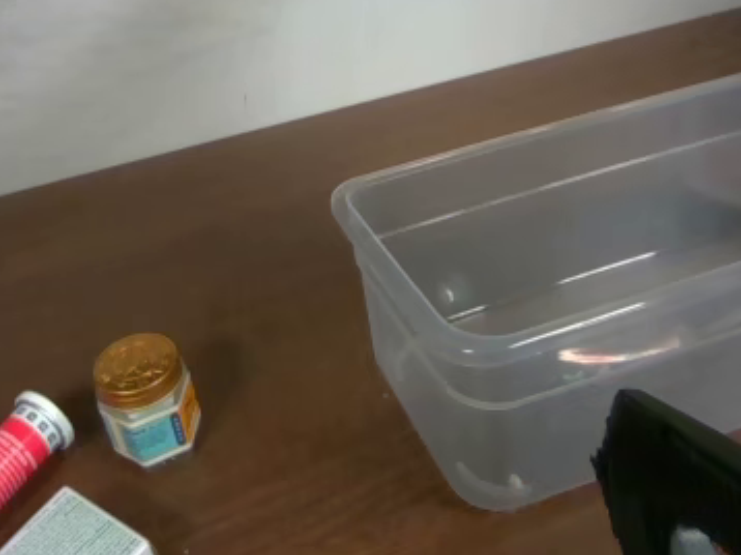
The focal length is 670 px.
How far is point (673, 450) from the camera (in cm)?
7.8
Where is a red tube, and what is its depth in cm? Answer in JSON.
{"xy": [36, 431], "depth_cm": 30.8}
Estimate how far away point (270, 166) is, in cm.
57.6
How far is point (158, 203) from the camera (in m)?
0.548
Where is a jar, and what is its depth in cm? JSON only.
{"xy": [141, 375], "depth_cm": 29.5}
